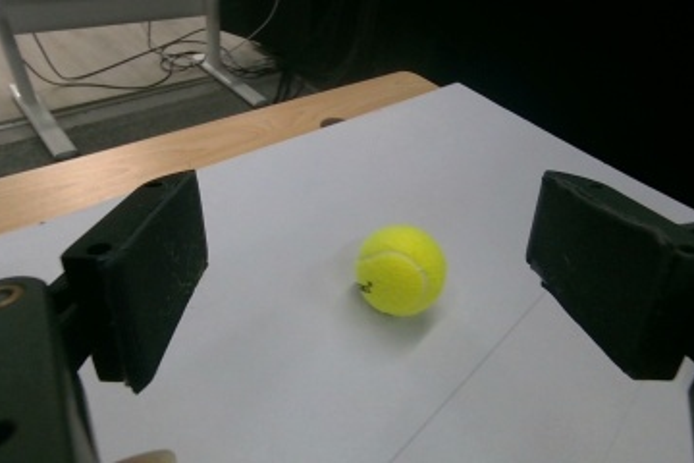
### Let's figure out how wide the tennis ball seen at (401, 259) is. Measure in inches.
2.5

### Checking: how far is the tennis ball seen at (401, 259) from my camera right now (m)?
0.283

